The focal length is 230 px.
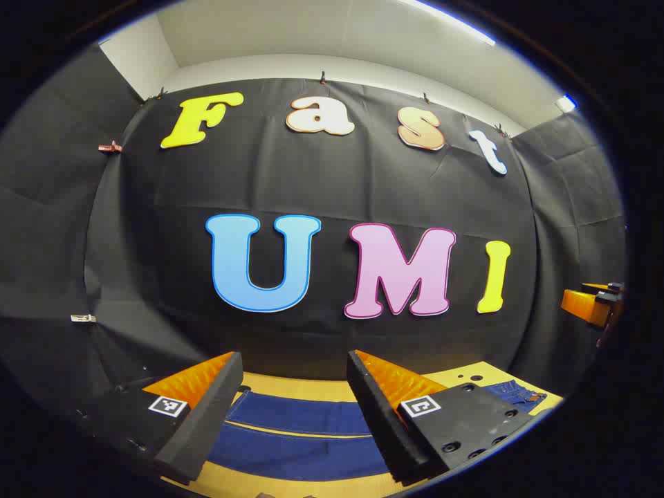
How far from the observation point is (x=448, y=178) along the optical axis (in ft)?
2.214

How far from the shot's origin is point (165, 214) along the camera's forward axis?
0.537 m

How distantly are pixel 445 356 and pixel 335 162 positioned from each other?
2.862 ft

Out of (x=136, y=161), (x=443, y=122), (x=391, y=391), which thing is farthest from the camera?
(x=443, y=122)

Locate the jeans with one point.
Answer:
[297, 455]

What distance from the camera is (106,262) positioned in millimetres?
442

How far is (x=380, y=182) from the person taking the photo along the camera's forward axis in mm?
632

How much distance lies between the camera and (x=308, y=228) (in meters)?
0.602

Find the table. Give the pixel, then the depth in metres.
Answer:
[288, 387], 0.617 metres

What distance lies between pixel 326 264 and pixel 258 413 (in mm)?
541

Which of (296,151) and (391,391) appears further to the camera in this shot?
(296,151)

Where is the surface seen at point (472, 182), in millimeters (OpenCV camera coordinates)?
(552, -286, 691)

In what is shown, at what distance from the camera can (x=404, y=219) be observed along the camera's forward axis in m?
0.637

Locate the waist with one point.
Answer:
[517, 393]

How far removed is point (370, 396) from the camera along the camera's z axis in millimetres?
80

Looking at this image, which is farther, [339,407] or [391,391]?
[339,407]

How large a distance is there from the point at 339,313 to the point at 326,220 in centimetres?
31.2

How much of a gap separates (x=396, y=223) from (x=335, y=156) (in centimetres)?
29.0

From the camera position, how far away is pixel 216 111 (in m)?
0.547

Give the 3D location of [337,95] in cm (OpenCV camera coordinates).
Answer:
(5.1, -64.0, 63.4)
